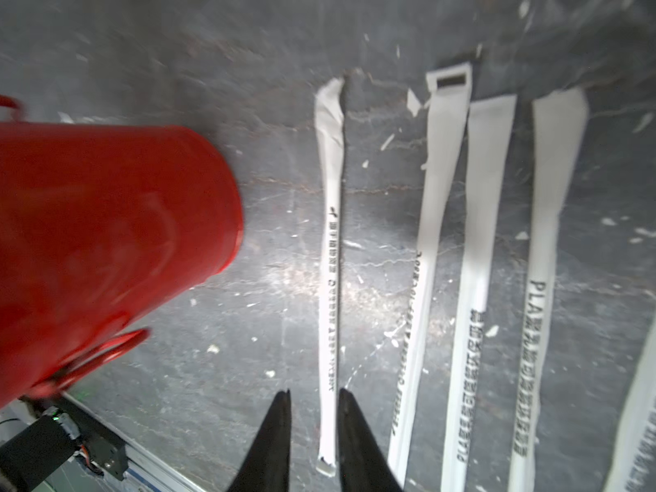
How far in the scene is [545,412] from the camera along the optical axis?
0.14m

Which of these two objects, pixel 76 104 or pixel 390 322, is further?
pixel 76 104

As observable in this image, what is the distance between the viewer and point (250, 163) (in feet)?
0.49

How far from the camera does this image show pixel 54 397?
0.35 metres

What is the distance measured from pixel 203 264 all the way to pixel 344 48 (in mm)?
117

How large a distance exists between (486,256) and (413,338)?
0.05 m

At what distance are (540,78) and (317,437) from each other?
0.746 feet

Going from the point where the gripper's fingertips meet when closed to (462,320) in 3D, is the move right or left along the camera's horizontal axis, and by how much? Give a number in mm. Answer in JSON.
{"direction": "right", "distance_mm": 69}

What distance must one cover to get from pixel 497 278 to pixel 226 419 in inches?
9.27

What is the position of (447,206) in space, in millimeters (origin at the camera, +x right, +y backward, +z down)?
(53, -124, -16)

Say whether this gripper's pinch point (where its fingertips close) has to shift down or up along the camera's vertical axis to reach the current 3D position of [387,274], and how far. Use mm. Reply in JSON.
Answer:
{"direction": "up", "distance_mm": 37}

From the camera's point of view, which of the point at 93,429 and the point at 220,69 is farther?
the point at 93,429

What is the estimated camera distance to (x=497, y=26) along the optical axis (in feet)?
0.33

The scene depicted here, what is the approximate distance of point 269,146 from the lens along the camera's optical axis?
144 millimetres

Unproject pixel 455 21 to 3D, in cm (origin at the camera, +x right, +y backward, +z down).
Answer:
(4.7, -10.4, -7.7)

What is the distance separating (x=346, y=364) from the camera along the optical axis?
0.17 m

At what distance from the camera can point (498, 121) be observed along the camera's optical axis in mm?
108

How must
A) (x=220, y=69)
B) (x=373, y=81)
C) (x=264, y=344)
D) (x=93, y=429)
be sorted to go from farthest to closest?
(x=93, y=429)
(x=264, y=344)
(x=220, y=69)
(x=373, y=81)

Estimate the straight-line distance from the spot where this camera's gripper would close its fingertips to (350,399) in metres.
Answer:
0.01

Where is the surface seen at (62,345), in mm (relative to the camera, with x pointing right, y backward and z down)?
(-87, -87, 31)

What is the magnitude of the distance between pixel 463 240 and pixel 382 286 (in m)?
0.04

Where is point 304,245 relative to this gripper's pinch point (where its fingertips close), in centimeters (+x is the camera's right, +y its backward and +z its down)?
(-1.0, -6.0, -5.1)

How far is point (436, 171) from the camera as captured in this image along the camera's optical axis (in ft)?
0.39

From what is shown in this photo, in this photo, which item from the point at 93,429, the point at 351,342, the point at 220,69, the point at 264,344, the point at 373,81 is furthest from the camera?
the point at 93,429

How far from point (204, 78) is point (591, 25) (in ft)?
0.53

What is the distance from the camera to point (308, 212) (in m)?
0.15

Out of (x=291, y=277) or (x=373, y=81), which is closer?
(x=373, y=81)
